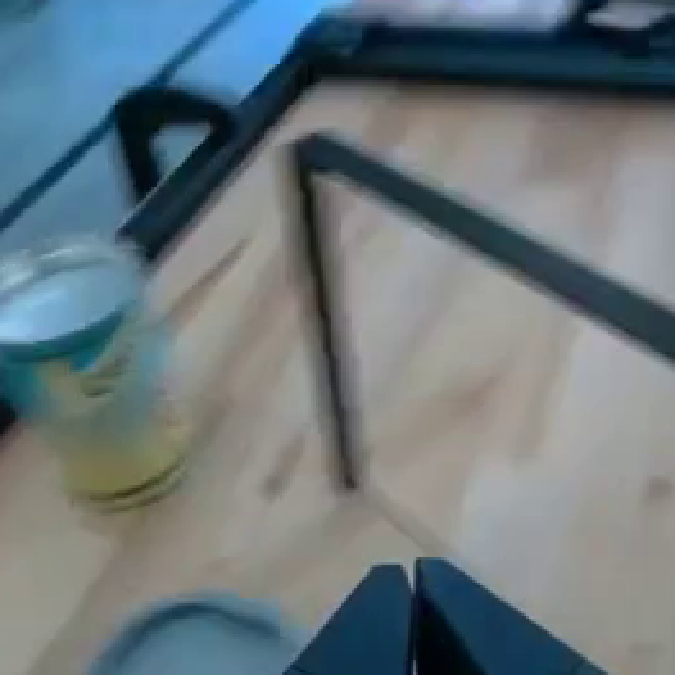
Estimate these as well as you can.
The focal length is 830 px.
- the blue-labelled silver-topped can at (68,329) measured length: 11.6 cm.
